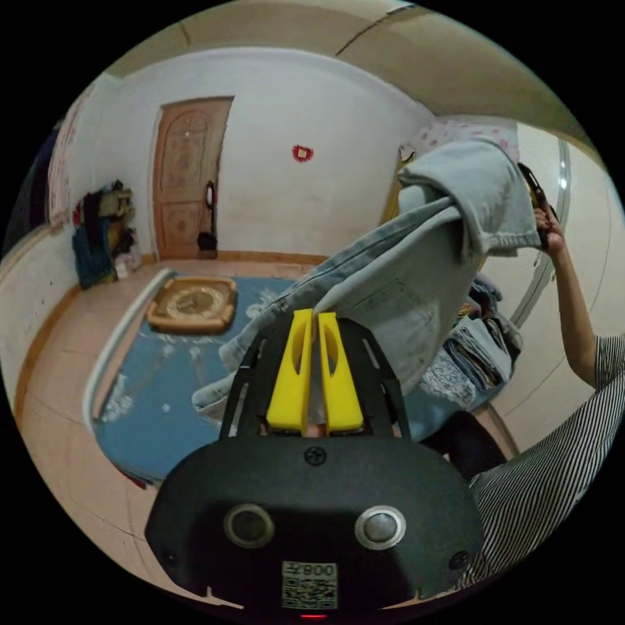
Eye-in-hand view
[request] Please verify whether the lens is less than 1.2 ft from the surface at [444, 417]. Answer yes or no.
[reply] No.
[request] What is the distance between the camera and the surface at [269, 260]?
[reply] Looks like 9.9 ft.
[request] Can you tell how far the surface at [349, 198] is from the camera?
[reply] 8.8 ft.
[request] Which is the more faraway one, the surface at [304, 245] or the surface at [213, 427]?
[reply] The surface at [304, 245] is further away.
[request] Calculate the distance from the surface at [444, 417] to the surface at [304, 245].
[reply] Roughly 10.1 ft in a straight line.
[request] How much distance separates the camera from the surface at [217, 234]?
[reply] Its depth is about 8.4 ft.
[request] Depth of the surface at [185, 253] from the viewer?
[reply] Close to 8.6 ft.
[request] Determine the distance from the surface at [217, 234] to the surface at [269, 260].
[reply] Just about 3.3 ft.
